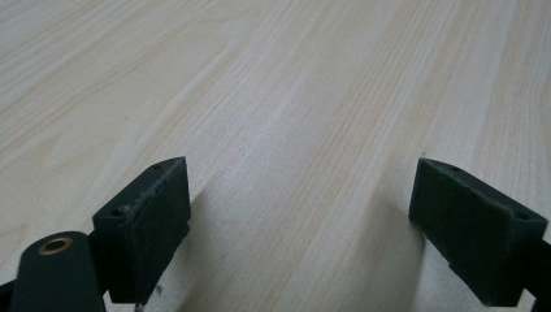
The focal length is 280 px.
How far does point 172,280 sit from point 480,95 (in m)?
0.151

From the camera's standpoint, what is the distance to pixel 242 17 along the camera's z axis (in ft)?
0.508

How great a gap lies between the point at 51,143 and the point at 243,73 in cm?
8.8

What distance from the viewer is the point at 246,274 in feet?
0.309

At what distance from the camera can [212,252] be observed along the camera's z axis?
97mm

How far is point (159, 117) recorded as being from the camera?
123 mm

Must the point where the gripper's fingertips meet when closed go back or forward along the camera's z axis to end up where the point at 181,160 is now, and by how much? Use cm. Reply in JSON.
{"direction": "back", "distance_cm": 2.9}

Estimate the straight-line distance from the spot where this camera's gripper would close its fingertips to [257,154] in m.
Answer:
0.019

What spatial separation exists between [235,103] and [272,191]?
45 mm

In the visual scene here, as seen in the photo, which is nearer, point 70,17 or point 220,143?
point 220,143

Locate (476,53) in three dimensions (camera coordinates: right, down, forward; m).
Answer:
(0.103, -0.052, 0.143)

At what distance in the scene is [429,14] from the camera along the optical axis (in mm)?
157

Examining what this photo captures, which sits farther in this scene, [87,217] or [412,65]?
[412,65]

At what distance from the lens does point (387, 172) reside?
0.367 feet

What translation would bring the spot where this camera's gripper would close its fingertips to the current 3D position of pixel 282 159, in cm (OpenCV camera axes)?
(-0.7, -0.6, 0.1)

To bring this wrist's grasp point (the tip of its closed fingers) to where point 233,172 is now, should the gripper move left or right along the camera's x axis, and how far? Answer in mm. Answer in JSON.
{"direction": "left", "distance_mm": 26}

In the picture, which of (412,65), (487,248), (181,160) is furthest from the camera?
(412,65)

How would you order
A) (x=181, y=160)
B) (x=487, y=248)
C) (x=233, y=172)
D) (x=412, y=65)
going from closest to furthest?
(x=487, y=248) < (x=181, y=160) < (x=233, y=172) < (x=412, y=65)

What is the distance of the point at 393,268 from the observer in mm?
95

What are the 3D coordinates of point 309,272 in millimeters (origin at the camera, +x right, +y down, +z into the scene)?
(12, 39, 95)

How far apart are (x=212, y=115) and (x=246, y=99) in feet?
0.055

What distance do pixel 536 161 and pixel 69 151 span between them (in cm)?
19.1

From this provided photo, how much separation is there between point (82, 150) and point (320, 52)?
11.7cm

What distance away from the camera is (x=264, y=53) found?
0.142 metres

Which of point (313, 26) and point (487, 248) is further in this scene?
point (313, 26)

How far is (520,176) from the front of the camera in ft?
0.365

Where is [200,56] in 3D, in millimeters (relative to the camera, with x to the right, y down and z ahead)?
(-37, -50, 141)
